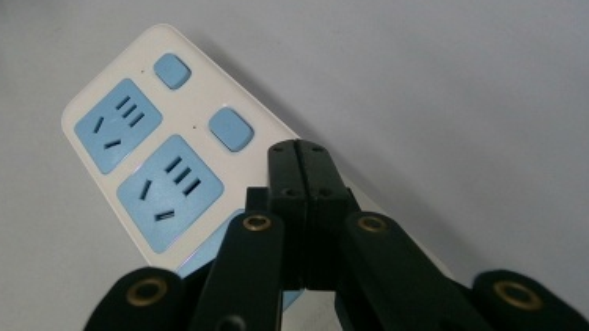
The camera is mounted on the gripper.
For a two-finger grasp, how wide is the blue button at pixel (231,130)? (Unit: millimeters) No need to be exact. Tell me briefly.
The blue button at pixel (231,130): about 11 mm.
